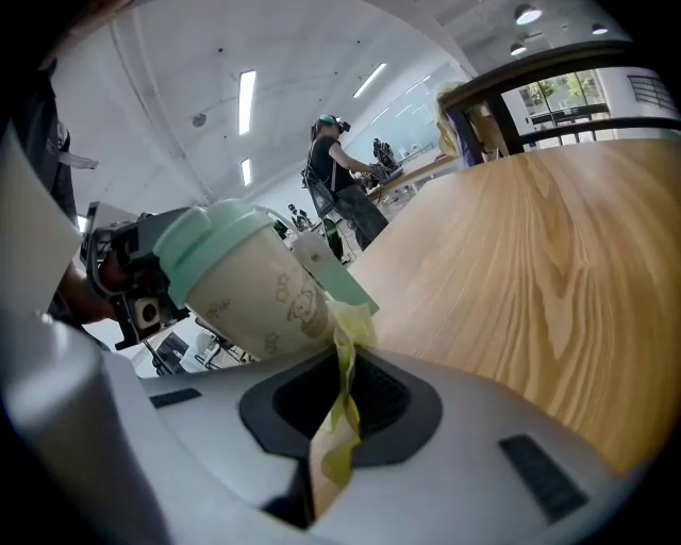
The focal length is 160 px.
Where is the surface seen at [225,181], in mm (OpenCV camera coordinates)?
(-3680, -2615, 3832)

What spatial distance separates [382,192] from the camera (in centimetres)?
123.3

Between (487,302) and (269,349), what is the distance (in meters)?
0.19

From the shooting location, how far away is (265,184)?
4.58m

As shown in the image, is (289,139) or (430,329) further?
(289,139)

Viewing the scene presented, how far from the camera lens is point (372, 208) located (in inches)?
47.41

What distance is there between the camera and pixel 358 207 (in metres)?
1.16

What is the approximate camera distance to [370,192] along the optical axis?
132.9 cm

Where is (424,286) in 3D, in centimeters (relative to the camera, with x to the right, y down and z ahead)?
(10.1, 2.5, 19.8)

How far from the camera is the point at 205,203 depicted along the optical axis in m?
3.49

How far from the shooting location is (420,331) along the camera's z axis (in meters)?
0.15

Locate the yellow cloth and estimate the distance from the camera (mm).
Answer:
(343, 357), 91 mm

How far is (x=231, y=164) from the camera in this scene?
134.48 inches

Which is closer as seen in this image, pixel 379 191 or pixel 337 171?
pixel 337 171

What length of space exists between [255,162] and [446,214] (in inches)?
233.27

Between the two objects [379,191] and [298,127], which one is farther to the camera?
[298,127]

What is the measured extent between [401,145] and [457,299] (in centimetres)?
516.7

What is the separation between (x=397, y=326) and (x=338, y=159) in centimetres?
115.6
